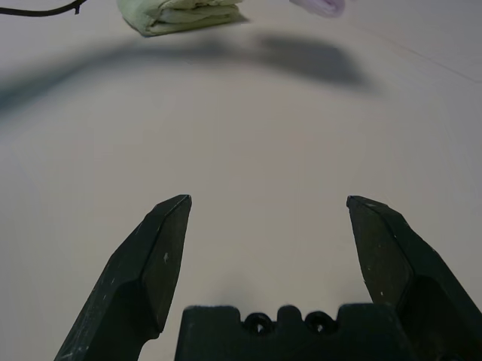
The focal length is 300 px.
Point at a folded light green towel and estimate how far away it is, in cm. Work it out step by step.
Pixel: (181, 16)
Opposite edges: (123, 18), (237, 18)
Span in the image = 237 - 123 = 114 px
Real span ~ 18.5 cm
Distance = focal length * real span / span in the image = 300 * 18.5 / 114 = 48.7 cm
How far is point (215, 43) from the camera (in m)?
0.423
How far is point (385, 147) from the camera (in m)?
0.287
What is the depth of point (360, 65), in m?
0.409
